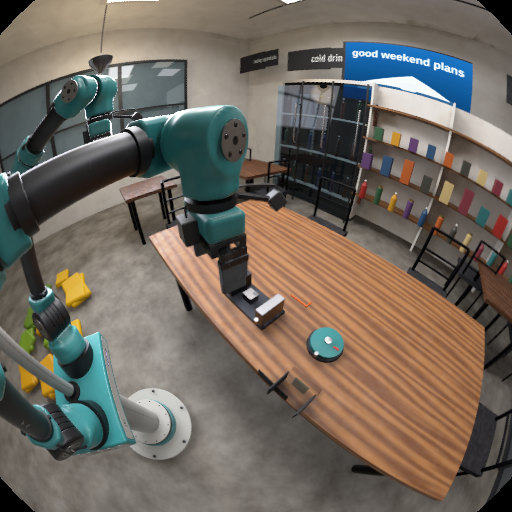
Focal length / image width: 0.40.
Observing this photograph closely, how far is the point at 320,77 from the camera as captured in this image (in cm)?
286.6

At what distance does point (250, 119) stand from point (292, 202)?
3.055 metres

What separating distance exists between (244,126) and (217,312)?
0.789m

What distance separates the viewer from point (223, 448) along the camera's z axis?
86.6cm

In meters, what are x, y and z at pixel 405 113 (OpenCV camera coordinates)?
(1.910, -1.820, 1.646)

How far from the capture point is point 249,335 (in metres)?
0.780

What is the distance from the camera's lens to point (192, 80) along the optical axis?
327.0 centimetres

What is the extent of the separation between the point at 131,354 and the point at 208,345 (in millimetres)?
677

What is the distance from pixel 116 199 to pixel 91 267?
7.426 ft

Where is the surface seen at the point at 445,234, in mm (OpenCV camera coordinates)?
(1600, -182, 1188)

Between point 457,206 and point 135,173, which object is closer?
point 135,173

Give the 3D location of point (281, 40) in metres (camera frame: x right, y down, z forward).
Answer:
(0.596, -5.038, 2.815)

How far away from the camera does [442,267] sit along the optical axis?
2339 mm

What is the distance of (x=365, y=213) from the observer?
119.11 inches

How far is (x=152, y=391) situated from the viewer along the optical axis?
108.2 cm

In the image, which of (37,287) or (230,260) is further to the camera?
(37,287)

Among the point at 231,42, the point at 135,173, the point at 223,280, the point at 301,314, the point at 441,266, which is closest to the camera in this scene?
the point at 135,173

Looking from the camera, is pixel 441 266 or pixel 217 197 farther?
pixel 441 266

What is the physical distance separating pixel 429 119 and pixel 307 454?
3.736m

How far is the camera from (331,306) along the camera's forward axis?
2.961 feet

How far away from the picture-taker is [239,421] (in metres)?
1.029

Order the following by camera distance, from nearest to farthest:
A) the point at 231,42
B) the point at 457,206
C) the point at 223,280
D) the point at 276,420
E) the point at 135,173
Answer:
the point at 135,173
the point at 223,280
the point at 276,420
the point at 457,206
the point at 231,42

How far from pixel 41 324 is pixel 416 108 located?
3856 millimetres
